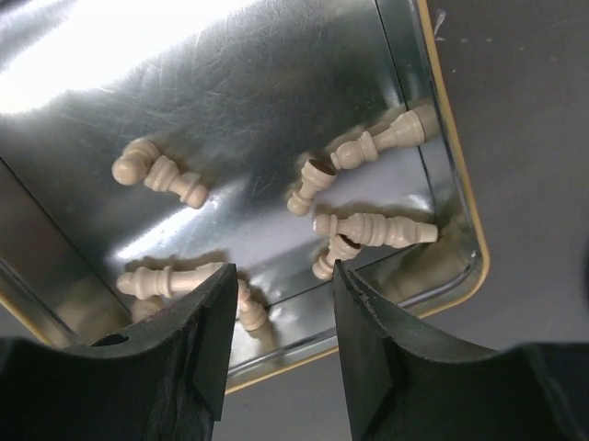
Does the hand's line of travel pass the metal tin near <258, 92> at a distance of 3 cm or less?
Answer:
No
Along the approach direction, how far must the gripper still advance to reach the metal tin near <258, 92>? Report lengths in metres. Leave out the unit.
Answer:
0.070
